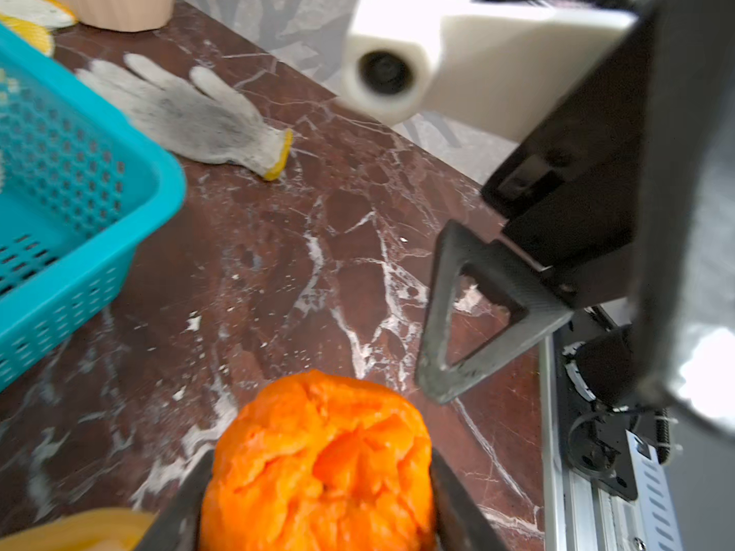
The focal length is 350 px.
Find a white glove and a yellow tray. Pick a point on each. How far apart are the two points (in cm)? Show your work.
White glove: at (213, 127), depth ~ 37.7 cm
Yellow tray: at (79, 547), depth ~ 14.2 cm
Difference across the image ~ 25.4 cm
Depth difference = 37.7 - 14.2 = 23.5 cm
Total distance = sqrt(difference across the image**2 + depth difference**2) = sqrt(25.4**2 + 23.5**2) = 34.6 cm
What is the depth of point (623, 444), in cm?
32.4
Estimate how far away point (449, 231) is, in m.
0.165
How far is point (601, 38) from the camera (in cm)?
10.1
